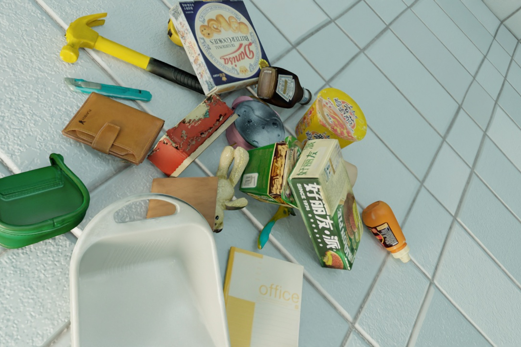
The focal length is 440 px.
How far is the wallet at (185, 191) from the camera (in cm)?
72.3
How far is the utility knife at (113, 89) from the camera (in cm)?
78.9
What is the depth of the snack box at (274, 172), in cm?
81.5
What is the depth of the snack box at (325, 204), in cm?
82.7
